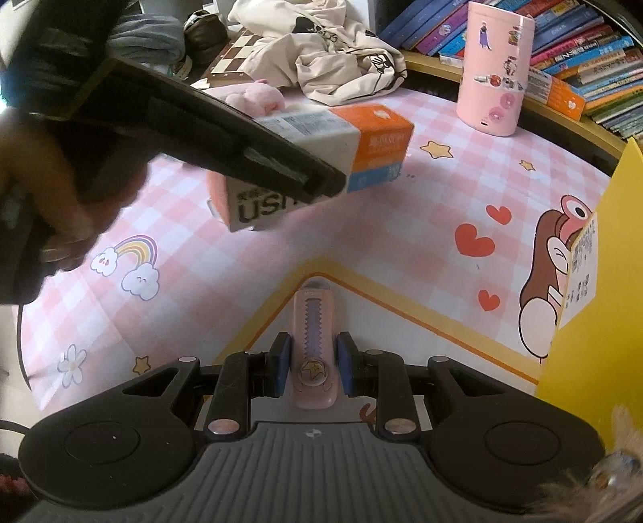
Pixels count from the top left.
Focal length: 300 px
distance from the point at (249, 158) to the point at (144, 361)? (in cm) Number only.
15.9

Out of the point at (144, 361) and the point at (198, 73), which one is the farther away?
point at (198, 73)

The point at (249, 158) or the point at (447, 382): which one is farther away from the camera?
point at (249, 158)

how far apart the point at (503, 221) and the point at (447, 382)
(in cm) Number only.
20.3

quick q: the point at (503, 221) farther from cam than the point at (191, 202)? Answer yes or no.
No

What's the z-distance of the point at (292, 27) from the camera? (in cm) Number only.
31.8

